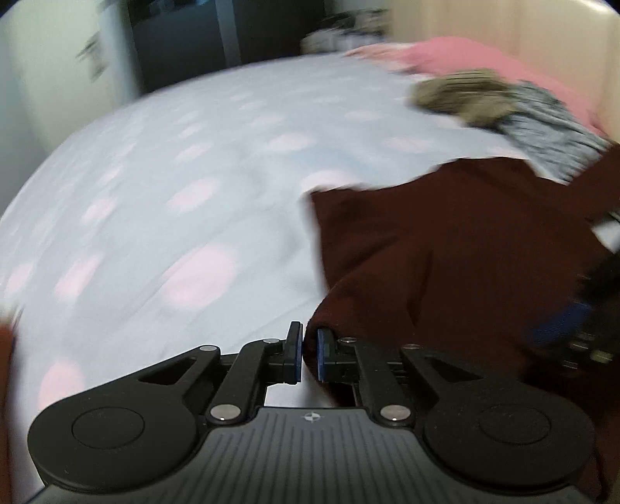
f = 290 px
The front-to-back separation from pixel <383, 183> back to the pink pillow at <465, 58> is 358 millimeters.
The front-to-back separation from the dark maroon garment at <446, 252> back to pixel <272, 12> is 1411 millimeters.
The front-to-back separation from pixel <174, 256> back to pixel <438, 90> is 226 millimeters.
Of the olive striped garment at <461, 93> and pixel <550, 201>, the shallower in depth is pixel <550, 201>.
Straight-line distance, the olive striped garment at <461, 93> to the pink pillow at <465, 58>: 424 millimeters.
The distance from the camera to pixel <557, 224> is 237 millimeters.
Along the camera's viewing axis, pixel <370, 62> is 1000 millimeters out.
